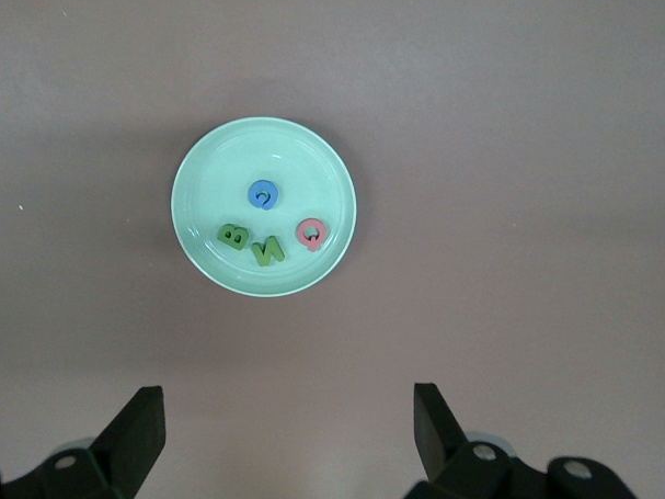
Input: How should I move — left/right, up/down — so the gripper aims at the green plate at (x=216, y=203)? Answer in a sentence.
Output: For a straight-on approach to the green plate, shift the end effector 9.9 cm to the left and 6.1 cm up.
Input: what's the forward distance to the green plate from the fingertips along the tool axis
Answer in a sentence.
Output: Along the tool axis, the green plate sits beyond the tool tip by 32.0 cm.
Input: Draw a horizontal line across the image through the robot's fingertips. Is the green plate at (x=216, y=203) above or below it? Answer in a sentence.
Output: The green plate at (x=216, y=203) appears above the robot's fingertips in the image.
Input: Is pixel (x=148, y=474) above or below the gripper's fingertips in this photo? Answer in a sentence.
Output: In the photo, pixel (x=148, y=474) is below the gripper's fingertips.
